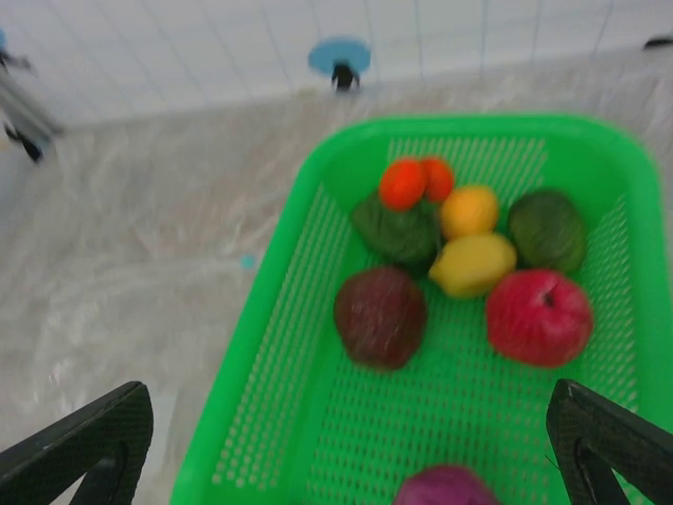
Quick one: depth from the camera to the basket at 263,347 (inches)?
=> 11.8 in.
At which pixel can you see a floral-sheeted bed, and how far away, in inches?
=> There isn't a floral-sheeted bed in this view.
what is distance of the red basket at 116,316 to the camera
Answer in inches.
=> I'd need a view that shows the red basket, and this one doesn't.
